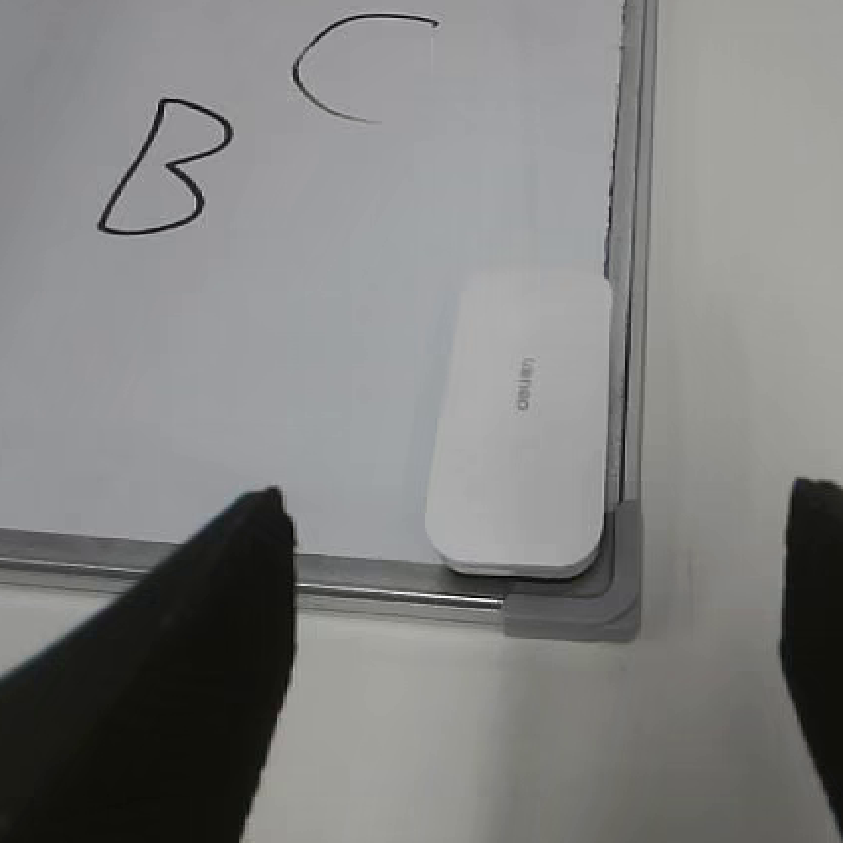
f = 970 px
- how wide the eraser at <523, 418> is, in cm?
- Somewhere near 6.3cm.
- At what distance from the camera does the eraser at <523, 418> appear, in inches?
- The eraser at <523, 418> sits about 14.2in away.
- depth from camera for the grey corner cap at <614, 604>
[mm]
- It's 322mm away.
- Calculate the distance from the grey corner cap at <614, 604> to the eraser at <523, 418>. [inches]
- It's about 3.0in.
